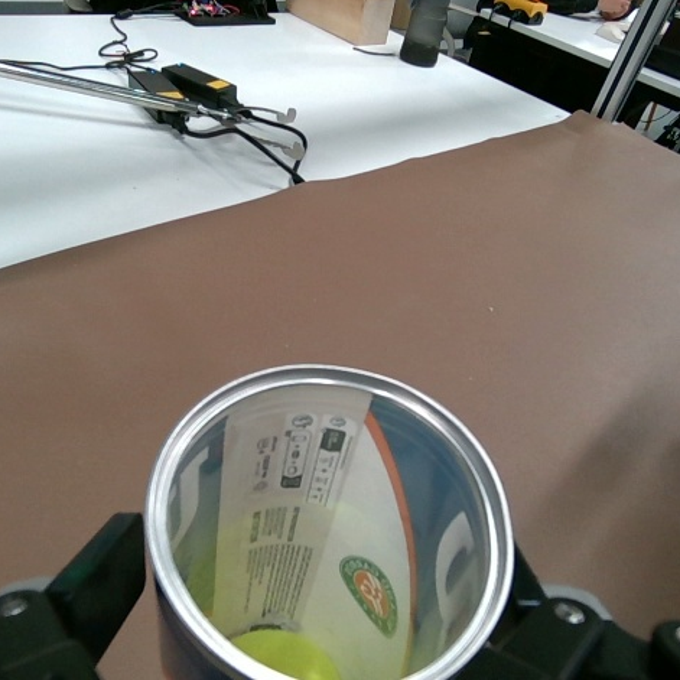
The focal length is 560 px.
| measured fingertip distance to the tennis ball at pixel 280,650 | 2.8 inches |
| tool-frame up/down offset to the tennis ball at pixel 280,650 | 2.3 inches down |
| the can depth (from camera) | 7.3 inches |
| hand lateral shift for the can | 0.2 inches right |
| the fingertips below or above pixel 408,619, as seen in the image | above |
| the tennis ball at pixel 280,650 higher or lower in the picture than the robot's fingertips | lower |
